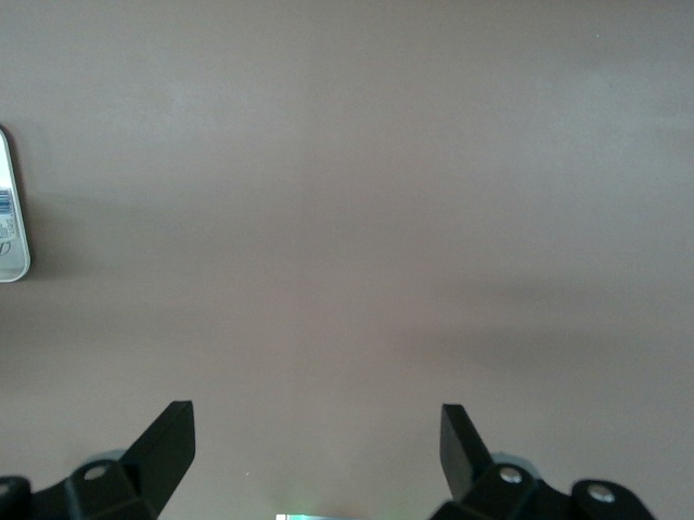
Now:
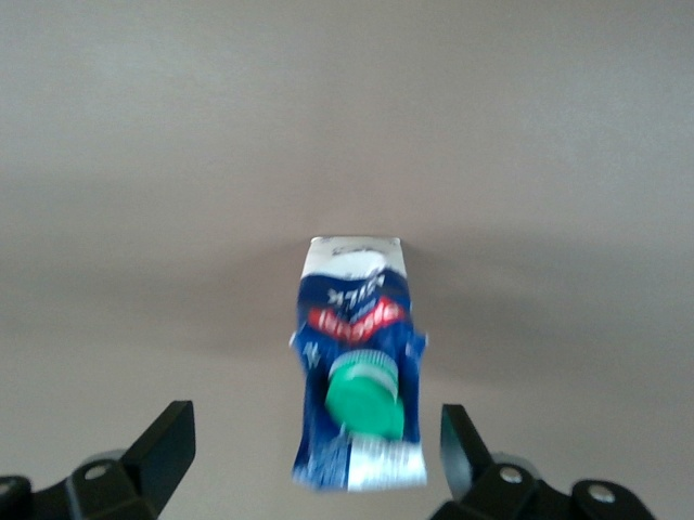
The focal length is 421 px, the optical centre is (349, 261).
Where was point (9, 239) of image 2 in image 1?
[114, 208]
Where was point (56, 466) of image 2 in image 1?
[142, 370]
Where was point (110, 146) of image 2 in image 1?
[178, 143]
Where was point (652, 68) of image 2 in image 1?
[508, 71]
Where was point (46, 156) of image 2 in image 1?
[138, 152]
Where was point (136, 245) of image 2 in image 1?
[195, 206]
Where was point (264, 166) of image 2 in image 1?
[275, 148]
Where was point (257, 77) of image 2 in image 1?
[268, 94]
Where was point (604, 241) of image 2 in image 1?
[497, 181]
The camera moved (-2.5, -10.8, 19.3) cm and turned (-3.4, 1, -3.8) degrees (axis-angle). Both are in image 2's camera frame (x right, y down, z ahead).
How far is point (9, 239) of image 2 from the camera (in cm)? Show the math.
Match in image 1: (114, 208)
Lens distortion: small
Corrected for the turn = (114, 208) rotated by (3.4, -1, 3.8) degrees = (107, 166)
Parallax in x = 107 - 9 = 98 px
Pixels from centre = 107 - 349 = -242 px
Depth = (focal length × move right - pixels from centre × move ahead) / parallax = (421 × (-2.5) - (-242) × 19.3) / 98 = (-1052.5 - (-4670.6)) / 98 = 3618.1 / 98 = 36.9 cm
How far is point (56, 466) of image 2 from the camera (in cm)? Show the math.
Match in image 1: (142, 370)
Lens distortion: small
Corrected for the turn = (142, 370) rotated by (3.4, -1, 3.8) degrees = (130, 331)
Parallax in y = 331 - 466 = -135 px
Pixels from centre = 331 - 261 = 70 px
Depth = (focal length × move down - pixels from centre × move ahead) / parallax = (421 × (-10.8) - 70 × 19.3) / (-135) = (-4546.8 - 1351) / (-135) = -5897.8 / (-135) = 43.7 cm
